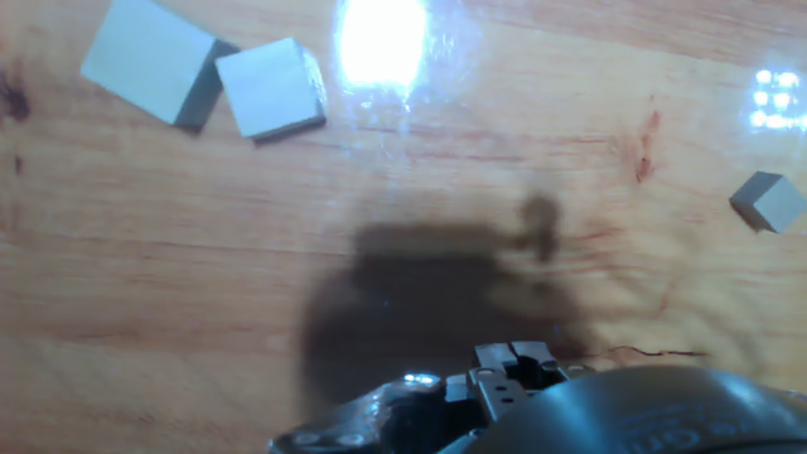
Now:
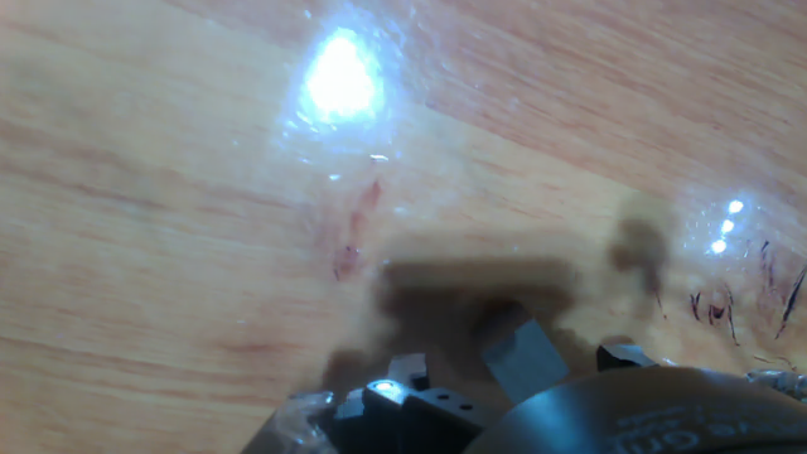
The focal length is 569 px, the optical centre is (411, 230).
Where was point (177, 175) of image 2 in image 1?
[529, 136]
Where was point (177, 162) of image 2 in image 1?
[528, 128]
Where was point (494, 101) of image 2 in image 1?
[724, 41]
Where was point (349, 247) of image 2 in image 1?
[644, 159]
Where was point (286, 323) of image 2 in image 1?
[611, 216]
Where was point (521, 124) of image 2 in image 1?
[743, 52]
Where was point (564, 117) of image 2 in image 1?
[770, 42]
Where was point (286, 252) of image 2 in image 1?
[604, 171]
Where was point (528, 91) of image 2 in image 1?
[745, 30]
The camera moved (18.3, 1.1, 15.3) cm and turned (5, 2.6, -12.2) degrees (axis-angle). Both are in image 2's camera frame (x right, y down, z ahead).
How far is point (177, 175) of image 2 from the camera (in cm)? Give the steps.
Same point in image 1: (529, 136)
Lens distortion: small
With the camera's turn undone = (529, 136) rotated by (-5, -2.6, 12.2) degrees = (513, 210)
Disparity in x = 513 - 177 = 336 px
Pixels from centre = 513 - 411 = 102 px
Depth = (focal length * move right - pixels from centre * move ahead) / disparity = (569 * 18.3 - 102 * 15.3) / 336 = (10412.7 - 1560.6) / 336 = 8852.1 / 336 = 26.3 cm
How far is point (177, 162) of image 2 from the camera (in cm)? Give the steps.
Same point in image 1: (528, 128)
Lens distortion: small
With the camera's turn undone = (528, 128) rotated by (-5, -2.6, 12.2) degrees = (514, 203)
Disparity in x = 514 - 177 = 337 px
Pixels from centre = 514 - 411 = 103 px
Depth = (focal length * move right - pixels from centre * move ahead) / disparity = (569 * 18.3 - 103 * 15.3) / 337 = (10412.7 - 1575.9) / 337 = 8836.8 / 337 = 26.2 cm
